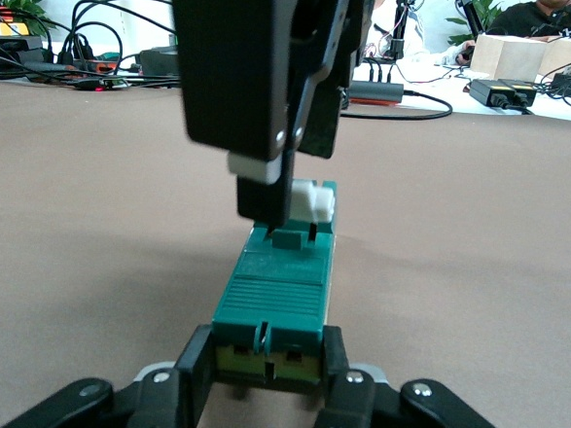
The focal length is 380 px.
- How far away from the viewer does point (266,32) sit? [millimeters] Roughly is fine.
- Somewhere near 94 mm.
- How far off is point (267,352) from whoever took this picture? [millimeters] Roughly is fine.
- About 139 mm.
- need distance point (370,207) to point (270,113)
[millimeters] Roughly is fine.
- Looks like 197 mm.
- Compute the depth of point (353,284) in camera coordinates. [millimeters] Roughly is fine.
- Close to 207 mm.
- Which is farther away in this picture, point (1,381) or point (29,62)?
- Point (29,62) sits farther back.
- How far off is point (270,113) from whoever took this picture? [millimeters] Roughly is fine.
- It's about 106 mm away.
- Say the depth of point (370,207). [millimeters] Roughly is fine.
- Looks like 288 mm.
